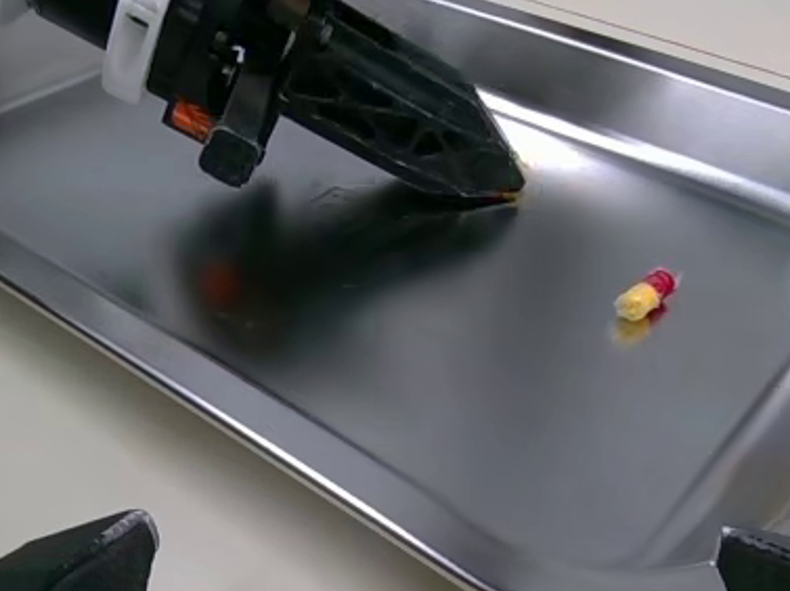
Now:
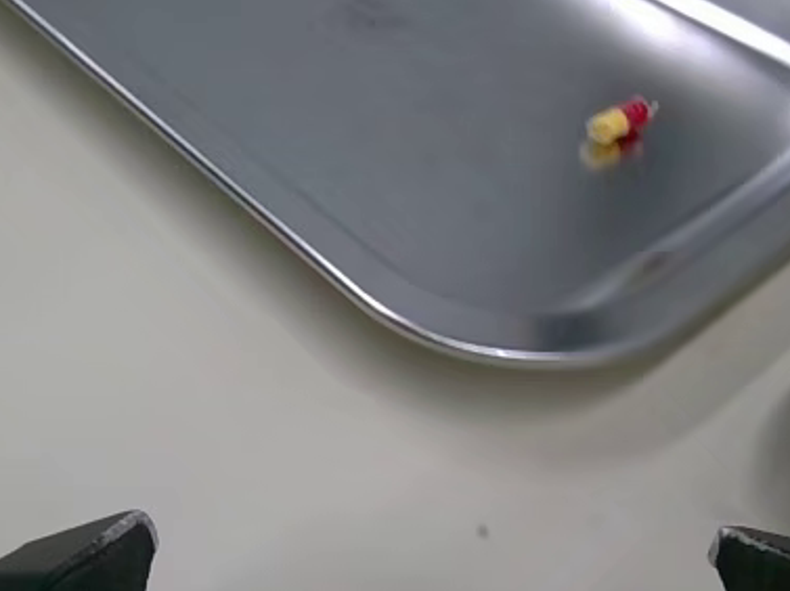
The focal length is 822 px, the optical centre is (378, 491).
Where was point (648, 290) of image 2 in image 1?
[787, 513]
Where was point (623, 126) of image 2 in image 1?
[654, 301]
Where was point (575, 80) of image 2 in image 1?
[588, 255]
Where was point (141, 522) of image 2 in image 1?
on the gripper
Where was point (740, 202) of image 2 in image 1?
out of view
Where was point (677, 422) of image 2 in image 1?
out of view
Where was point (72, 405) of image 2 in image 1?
out of view
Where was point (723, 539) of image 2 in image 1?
on the gripper
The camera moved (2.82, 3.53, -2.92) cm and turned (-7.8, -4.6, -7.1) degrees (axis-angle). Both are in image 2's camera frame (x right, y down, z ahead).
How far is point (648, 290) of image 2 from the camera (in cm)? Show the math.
Match in image 1: (787, 513)
Lens distortion: small
With the camera's turn undone = (787, 513) rotated by (7.8, 4.6, 7.1) degrees = (874, 457)
Parallax in x = 874 − 648 = 226 px
Pixels from centre = 874 − 378 = 496 px
Depth = (focal length × move right − pixels from centre × move ahead) / parallax = (822 × 2.82 − 496 × (-2.92)) / 226 = (2318.04 − (-1448.32)) / 226 = 3766.36 / 226 = 16.7 cm
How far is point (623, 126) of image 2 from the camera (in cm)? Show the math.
Match in image 1: (654, 301)
Lens distortion: small
With the camera's turn undone = (654, 301) rotated by (7.8, 4.6, 7.1) degrees = (773, 214)
Parallax in x = 773 − 623 = 150 px
Pixels from centre = 773 − 378 = 395 px
Depth = (focal length × move right − pixels from centre × move ahead) / parallax = (822 × 2.82 − 395 × (-2.92)) / 150 = (2318.04 − (-1153.4)) / 150 = 3471.44 / 150 = 23.1 cm
